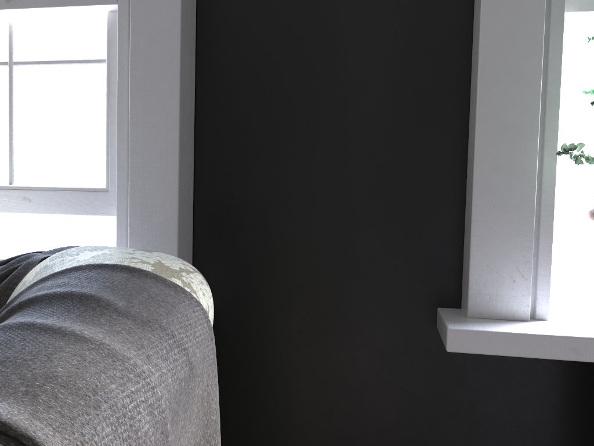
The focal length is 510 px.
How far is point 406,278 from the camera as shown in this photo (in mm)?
1721

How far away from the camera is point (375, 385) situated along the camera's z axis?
1756 millimetres

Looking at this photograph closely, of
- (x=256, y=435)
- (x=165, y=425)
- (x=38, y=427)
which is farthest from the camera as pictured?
(x=256, y=435)

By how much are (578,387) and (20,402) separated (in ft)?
5.45

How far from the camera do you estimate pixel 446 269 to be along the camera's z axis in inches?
66.8

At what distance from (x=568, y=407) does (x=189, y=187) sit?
145cm

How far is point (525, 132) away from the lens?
150 cm

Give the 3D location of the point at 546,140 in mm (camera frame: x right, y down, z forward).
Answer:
(737, -273, 1522)

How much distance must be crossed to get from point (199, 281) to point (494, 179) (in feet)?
3.25

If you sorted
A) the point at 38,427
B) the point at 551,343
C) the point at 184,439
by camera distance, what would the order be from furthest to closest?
1. the point at 551,343
2. the point at 184,439
3. the point at 38,427

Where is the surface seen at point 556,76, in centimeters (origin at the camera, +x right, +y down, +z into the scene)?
(76, -46, 151)

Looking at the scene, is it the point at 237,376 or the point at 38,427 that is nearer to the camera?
the point at 38,427

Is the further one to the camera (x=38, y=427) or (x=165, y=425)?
(x=165, y=425)

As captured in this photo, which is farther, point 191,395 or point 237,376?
point 237,376

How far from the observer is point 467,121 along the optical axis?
1663 millimetres

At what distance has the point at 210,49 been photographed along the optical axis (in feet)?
5.91

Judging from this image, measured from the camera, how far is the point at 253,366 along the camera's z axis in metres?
1.83

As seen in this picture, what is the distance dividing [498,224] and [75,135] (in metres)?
1.49

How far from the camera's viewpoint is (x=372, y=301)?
5.72 feet

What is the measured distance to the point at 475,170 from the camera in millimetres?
1533

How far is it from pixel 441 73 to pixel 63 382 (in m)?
1.50

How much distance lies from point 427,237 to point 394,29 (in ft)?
2.26

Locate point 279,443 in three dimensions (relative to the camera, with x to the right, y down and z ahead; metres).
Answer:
(-0.06, 0.75, 1.83)
